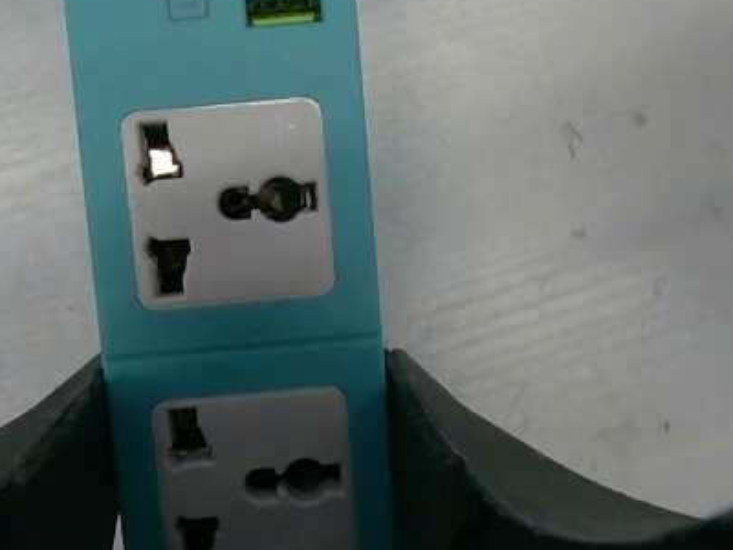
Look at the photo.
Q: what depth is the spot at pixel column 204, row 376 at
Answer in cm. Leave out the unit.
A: 12.1
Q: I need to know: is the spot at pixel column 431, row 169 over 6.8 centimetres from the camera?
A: Yes
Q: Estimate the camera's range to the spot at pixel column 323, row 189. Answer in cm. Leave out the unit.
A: 12.1
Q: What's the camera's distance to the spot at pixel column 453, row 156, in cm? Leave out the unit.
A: 15.3
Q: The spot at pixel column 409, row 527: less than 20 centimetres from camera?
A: Yes
